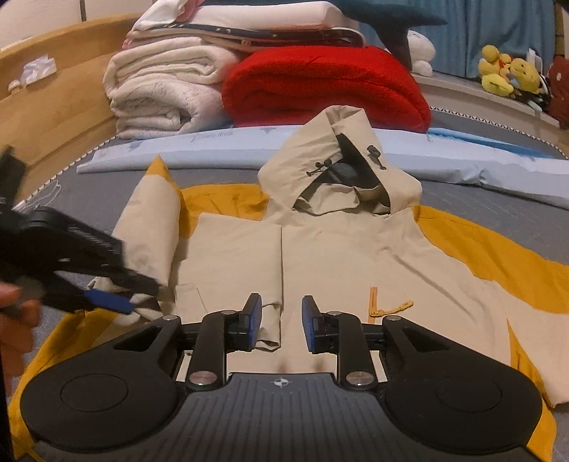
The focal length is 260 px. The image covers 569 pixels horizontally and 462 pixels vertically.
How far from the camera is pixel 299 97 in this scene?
621mm

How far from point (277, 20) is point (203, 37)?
257 millimetres

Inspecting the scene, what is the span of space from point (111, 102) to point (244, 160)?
757 mm

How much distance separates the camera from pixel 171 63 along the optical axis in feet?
2.309

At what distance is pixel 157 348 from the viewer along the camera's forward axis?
6.7 centimetres

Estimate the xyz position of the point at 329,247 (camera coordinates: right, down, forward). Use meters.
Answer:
(0.058, 0.010, 0.332)

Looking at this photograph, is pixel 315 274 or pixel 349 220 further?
pixel 349 220

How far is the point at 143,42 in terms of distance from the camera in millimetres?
682

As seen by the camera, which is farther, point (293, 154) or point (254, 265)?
point (293, 154)

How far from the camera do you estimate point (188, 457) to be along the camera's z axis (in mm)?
33

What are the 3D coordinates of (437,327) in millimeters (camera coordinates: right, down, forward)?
(165, 94, 238)

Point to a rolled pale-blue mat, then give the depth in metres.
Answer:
[228,146], 0.622 metres

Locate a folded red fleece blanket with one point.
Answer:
(320, 85)

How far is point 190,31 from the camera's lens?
0.639 m

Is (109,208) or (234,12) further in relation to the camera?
(234,12)

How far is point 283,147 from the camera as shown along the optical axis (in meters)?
0.456

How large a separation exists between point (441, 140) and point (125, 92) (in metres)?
1.056

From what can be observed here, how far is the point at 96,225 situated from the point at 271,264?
43.0 centimetres

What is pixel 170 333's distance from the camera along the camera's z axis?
0.079m
